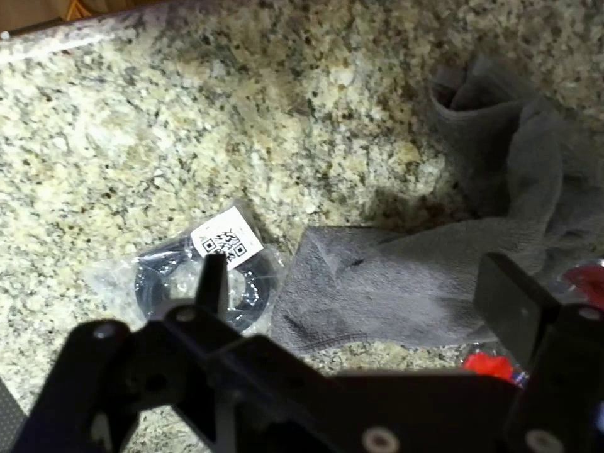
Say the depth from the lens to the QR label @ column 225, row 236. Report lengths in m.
Around 0.413 meters

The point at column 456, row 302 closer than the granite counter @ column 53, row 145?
No

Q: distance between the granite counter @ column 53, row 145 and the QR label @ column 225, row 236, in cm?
Around 16.8 centimeters

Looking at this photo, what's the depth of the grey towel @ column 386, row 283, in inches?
Around 15.3 inches

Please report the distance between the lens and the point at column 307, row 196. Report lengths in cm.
Around 44.2 centimeters

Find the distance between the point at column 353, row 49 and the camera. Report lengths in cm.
Around 38.5 centimeters

